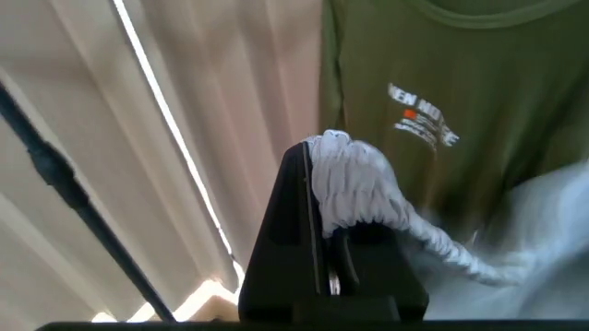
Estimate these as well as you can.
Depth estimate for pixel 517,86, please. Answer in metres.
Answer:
approx. 0.301 metres
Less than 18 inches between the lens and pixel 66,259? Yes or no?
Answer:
no
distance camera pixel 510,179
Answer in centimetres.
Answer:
approx. 36.7 centimetres
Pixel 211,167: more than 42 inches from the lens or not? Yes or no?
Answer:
no
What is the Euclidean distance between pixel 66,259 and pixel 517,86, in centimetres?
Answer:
approx. 104.4 centimetres
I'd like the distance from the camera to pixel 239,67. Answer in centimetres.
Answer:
approx. 61.7 centimetres
